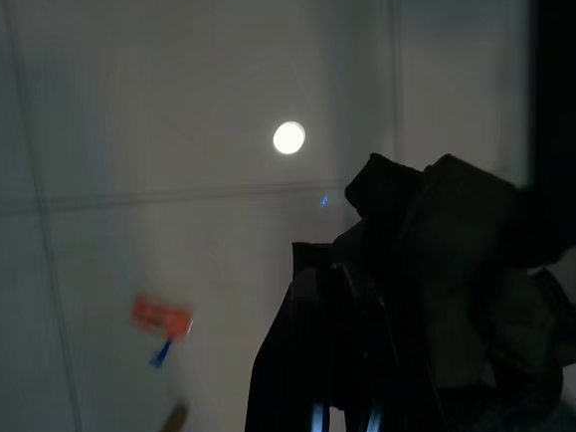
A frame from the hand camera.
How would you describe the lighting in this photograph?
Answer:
The scene is dimly lit, apart from one bright round spot of light on the surface.
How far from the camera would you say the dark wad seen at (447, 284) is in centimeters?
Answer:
Around 11.1 centimeters.
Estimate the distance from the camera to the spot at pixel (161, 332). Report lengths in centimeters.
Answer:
Around 67.9 centimeters.
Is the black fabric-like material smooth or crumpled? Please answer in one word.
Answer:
Crumpled
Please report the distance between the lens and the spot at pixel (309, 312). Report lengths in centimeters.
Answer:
Around 7.8 centimeters.
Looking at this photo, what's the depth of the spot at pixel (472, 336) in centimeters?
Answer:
Around 10.8 centimeters.
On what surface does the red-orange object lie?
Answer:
The red-orange object lies on a pale tiled surface.
